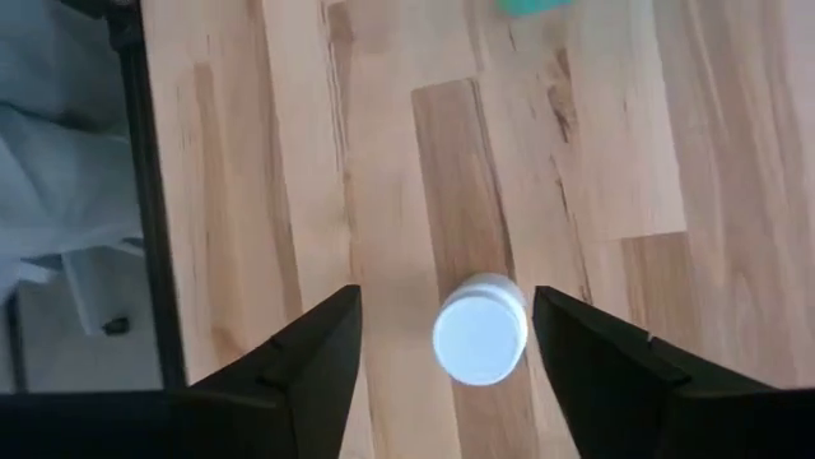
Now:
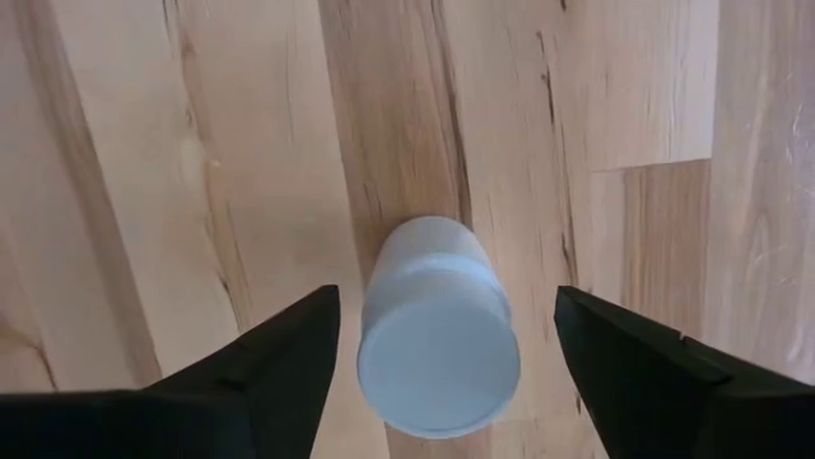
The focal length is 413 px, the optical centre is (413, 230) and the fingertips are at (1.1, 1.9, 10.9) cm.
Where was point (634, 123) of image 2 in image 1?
[625, 209]
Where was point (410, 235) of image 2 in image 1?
[470, 281]
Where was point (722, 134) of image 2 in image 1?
[692, 215]
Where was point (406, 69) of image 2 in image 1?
[470, 183]
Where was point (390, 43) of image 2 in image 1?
[460, 169]
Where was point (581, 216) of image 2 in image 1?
[593, 272]
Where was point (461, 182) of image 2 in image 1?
[507, 250]
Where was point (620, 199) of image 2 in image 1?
[621, 260]
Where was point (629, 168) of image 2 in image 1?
[625, 239]
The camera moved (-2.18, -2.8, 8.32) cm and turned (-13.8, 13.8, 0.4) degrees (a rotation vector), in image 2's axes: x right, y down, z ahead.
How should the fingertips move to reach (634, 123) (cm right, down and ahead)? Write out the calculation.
Same point in image 1: (625, 209)
Lens distortion: small
Corrected for the turn = (625, 209) rotated by (13.8, -13.8, -0.4) degrees = (516, 111)
Parallax in x = 516 - 634 = -118 px
Pixels from centre = 516 - 413 = 103 px
Depth = (focal length * move right - pixels from centre * move ahead) / parallax = (413 * (-2.18) - 103 * 8.32) / (-118) = (-900.34 - 856.96) / (-118) = -1757.3 / (-118) = 14.9 cm
Right of the camera = (x - centre x) * depth / focal length = (634 - 413) * 14.9 / 413 = 8.0 cm
Down from the camera = (y - centre y) * depth / focal length = (123 - 230) * 14.9 / 413 = -3.9 cm
From the fingertips = (right, down, depth) - fingertips = (8.0, -3.9, 14.9) - (1.1, 1.9, 10.9) = (6.9, -5.8, 4.0) cm
Would closing now pinch that exact spot? no
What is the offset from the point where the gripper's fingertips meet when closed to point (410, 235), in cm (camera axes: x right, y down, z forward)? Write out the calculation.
Same point in image 1: (470, 281)
Lens distortion: small
Corrected for the turn = (470, 281) rotated by (13.8, -13.8, -0.4) degrees = (370, 181)
Parallax in y = 181 - 235 = -54 px
Pixels from centre = 181 - 230 = -49 px
Depth = (focal length * move down - pixels from centre * move ahead) / parallax = (413 * (-2.8) - (-49) * 8.32) / (-54) = (-1156.4 - (-407.68)) / (-54) = -748.72 / (-54) = 13.9 cm
Right of the camera = (x - centre x) * depth / focal length = (410 - 413) * 13.9 / 413 = -0.1 cm
Down from the camera = (y - centre y) * depth / focal length = (235 - 230) * 13.9 / 413 = 0.2 cm
From the fingertips = (right, down, depth) - fingertips = (-0.1, 0.2, 13.9) - (1.1, 1.9, 10.9) = (-1.2, -1.7, 3.0) cm
Would closing now pinch that exact spot? no
